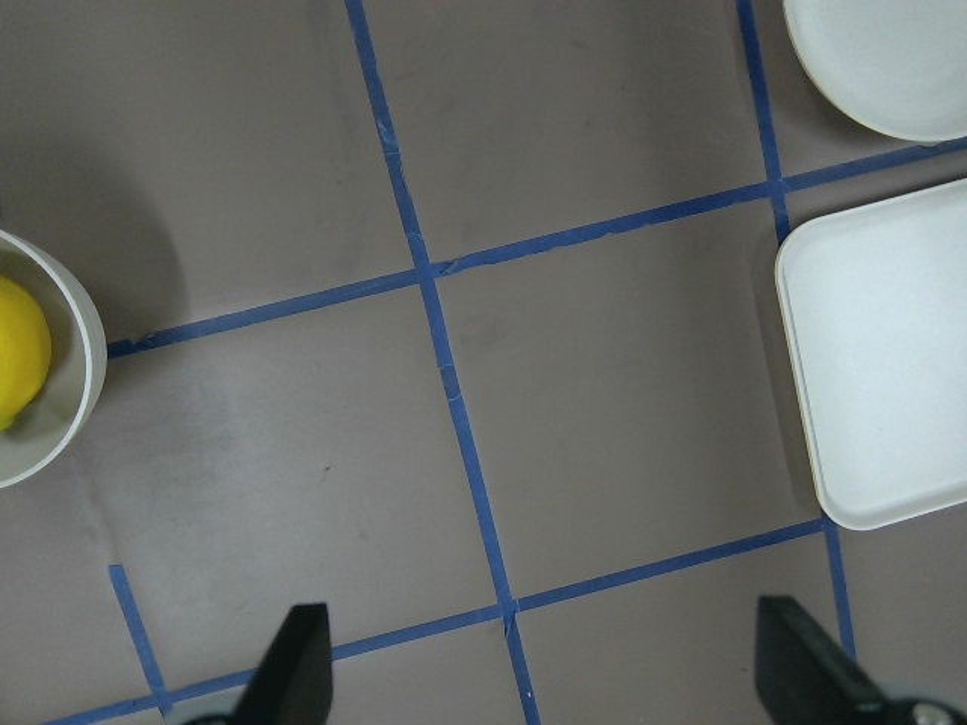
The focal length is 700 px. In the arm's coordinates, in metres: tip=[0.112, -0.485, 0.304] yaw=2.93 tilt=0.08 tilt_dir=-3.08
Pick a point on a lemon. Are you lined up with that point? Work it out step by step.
Lemon: pixel (24, 333)
Spot straight below the gripper: (472, 408)
Gap right in the image ≈ -0.255 m
Gap up in the image ≈ 0.060 m
Image right, in the arm's axes = (cos(yaw), sin(yaw)) = (cos(2.93), sin(2.93)) = (-0.978, 0.210)
Image up, in the arm's axes = (-sin(yaw), cos(yaw)) = (-0.210, -0.978)
Move = gap right × image right + gap up × image up = -0.255 × (-0.978, 0.210) + 0.060 × (-0.210, -0.978) = (0.237, -0.112) m
Target = tip + move = (0.112, -0.485) + (0.237, -0.112) = (0.349, -0.597) m
Length of the move = √(0.237² + (-0.112)²) = 0.262 m
Lined up (within 0.02 m)? 0.262 ≥ 0.02, so no
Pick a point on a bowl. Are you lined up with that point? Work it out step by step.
Bowl: pixel (49, 423)
Spot straight below the gripper: (472, 408)
Gap right in the image ≈ -0.263 m
Gap up in the image ≈ 0.002 m
Image right, in the arm's axes = (cos(yaw), sin(yaw)) = (cos(2.93), sin(2.93)) = (-0.978, 0.210)
Image up, in the arm's axes = (-sin(yaw), cos(yaw)) = (-0.210, -0.978)
Move = gap right × image right + gap up × image up = -0.263 × (-0.978, 0.210) + 0.002 × (-0.210, -0.978) = (0.257, -0.057) m
Target = tip + move = (0.112, -0.485) + (0.257, -0.057) = (0.369, -0.542) m
Length of the move = √(0.257² + (-0.057)²) = 0.263 m
Lined up (within 0.02 m)? 0.263 ≥ 0.02, so no
